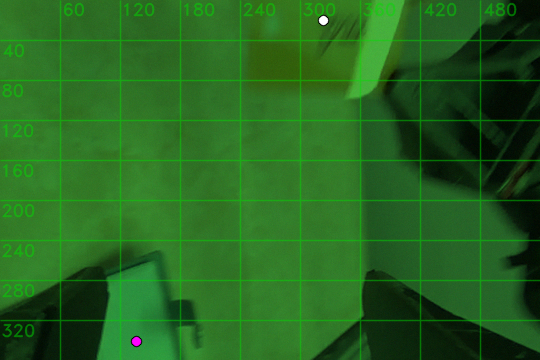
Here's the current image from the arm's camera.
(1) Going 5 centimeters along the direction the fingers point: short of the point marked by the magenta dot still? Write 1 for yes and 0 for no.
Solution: 1
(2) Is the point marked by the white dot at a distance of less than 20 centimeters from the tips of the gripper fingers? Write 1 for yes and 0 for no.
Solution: 1
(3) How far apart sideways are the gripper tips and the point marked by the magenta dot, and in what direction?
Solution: The off-center distance of the point marked by the magenta dot from the gripper centerline is 6.4 centimeters left.
